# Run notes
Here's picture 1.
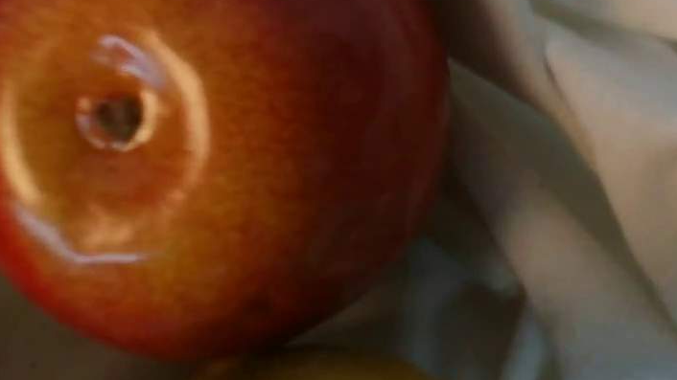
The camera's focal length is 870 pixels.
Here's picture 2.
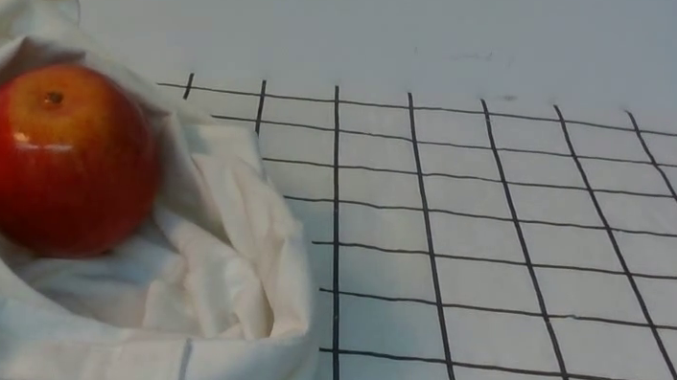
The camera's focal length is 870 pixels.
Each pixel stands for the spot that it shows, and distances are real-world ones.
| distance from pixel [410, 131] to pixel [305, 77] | 9cm |
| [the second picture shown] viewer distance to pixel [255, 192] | 37cm |
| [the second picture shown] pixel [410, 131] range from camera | 60cm |
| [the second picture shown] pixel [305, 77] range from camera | 63cm |
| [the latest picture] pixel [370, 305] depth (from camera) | 43cm |
